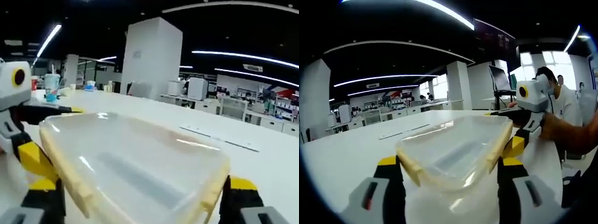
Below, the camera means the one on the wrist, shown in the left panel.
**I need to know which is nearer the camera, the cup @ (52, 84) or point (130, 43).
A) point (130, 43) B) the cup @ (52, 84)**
B

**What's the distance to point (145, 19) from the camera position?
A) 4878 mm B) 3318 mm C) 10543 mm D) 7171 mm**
B

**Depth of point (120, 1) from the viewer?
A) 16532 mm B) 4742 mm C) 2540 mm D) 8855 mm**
C

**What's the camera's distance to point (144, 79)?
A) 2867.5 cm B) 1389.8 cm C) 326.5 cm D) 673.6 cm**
C

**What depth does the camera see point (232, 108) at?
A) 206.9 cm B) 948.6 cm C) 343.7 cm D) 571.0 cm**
A

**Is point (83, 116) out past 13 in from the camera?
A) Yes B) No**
B

